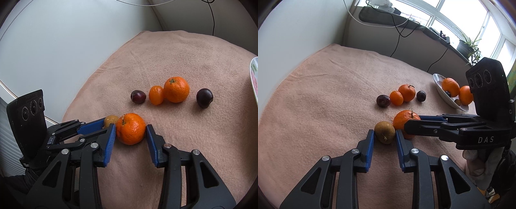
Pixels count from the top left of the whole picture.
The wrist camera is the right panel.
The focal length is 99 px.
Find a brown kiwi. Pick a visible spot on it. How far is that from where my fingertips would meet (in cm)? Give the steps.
Where the fingertips would meet: pixel (385, 132), depth ≈ 13.1 cm
Brown kiwi: pixel (385, 132), depth ≈ 11.5 cm
Forward = object depth − fingertip depth = 11.5 − 13.1 = -1.6 cm
Right of the fingertips ≈ 0.0 cm
Down from the fingertips ≈ -0.5 cm
Distance = √(forward² + right² + down²) = √((-1.6)² + 0.0² + (-0.5)²) = 1.7 cm
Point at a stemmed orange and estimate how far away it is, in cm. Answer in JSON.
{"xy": [404, 120], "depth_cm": 12.6}
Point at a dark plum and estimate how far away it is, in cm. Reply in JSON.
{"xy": [383, 100], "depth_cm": 16.1}
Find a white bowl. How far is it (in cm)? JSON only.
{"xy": [440, 90], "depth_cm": 25.2}
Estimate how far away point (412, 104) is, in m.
0.206
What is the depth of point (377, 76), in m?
0.229
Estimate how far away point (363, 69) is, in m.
0.228
